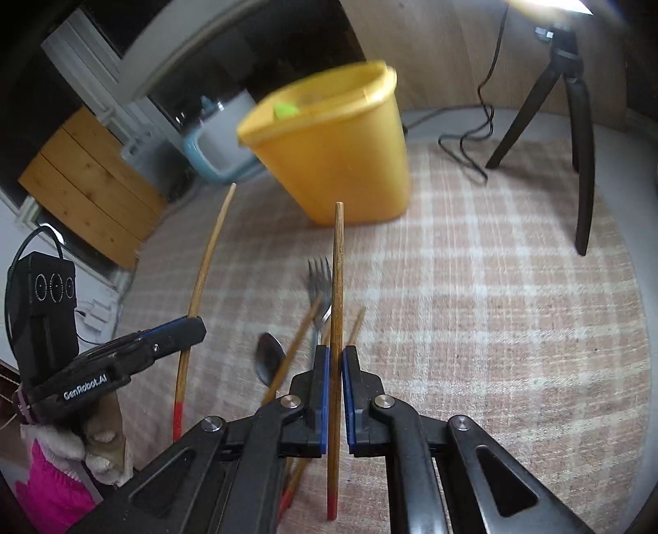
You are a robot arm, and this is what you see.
Measured from the camera, point column 214, row 222 is 16.0 inches away.
Between point column 529, row 147 and point column 247, row 162, the greater distance from the camera belongs to point column 247, row 162.
Point column 417, row 209 has a depth from the camera of 9.8 inches.
As the crow flies, point column 417, row 209 to point column 256, row 261 is 7.9 inches.
